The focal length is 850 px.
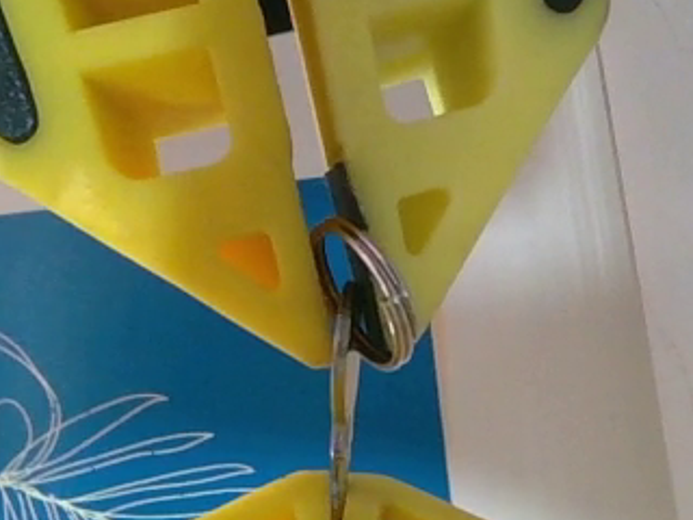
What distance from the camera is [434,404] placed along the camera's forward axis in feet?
1.802

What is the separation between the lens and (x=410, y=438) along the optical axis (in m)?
0.549

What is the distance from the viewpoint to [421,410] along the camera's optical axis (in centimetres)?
55.0

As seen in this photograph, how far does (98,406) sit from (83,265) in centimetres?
9.3

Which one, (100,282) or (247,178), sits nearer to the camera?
(247,178)

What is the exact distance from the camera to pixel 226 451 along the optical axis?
0.555m

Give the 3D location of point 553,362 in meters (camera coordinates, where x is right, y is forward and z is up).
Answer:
(0.129, 0.543, -0.064)

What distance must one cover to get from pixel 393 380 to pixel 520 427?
8.4 centimetres

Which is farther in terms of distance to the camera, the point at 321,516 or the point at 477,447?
the point at 477,447

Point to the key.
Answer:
[343, 412]

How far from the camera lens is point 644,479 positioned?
1.738ft

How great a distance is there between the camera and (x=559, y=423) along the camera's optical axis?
0.539 metres

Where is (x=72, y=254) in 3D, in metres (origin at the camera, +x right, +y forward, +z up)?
(-0.184, 0.568, 0.004)

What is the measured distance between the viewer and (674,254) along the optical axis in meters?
0.442

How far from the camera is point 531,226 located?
0.551 meters

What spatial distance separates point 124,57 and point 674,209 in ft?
1.320

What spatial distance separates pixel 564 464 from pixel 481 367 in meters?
0.076
